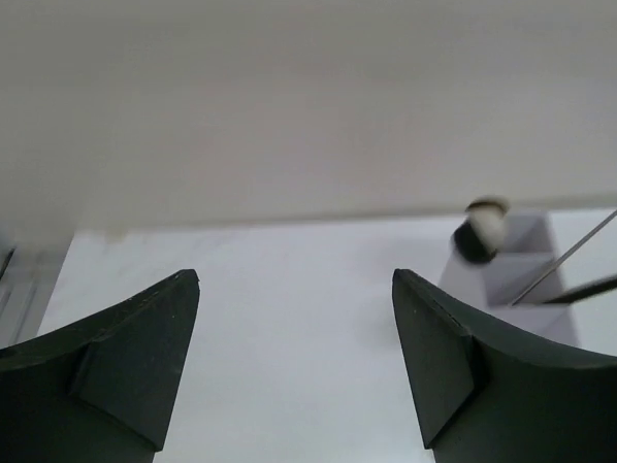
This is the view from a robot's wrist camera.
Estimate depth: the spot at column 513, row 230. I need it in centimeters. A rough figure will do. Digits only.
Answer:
46
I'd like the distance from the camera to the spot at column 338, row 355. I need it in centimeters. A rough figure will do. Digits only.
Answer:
46
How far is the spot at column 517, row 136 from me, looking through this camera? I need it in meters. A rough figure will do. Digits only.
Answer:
0.55
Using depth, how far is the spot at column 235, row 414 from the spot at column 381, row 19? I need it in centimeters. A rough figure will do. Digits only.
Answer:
43
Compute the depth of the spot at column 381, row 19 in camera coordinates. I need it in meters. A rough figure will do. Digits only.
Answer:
0.41
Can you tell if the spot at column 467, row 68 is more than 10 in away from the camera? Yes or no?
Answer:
yes
